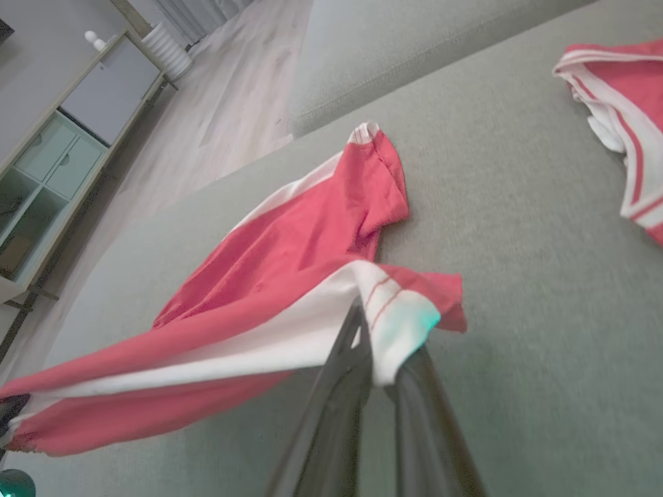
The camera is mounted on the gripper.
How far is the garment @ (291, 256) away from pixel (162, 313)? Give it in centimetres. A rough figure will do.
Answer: 15 centimeters
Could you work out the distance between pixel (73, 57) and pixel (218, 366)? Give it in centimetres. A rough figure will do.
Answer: 330 centimeters
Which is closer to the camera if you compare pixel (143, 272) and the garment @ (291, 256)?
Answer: the garment @ (291, 256)
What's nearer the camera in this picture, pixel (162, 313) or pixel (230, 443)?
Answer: pixel (230, 443)
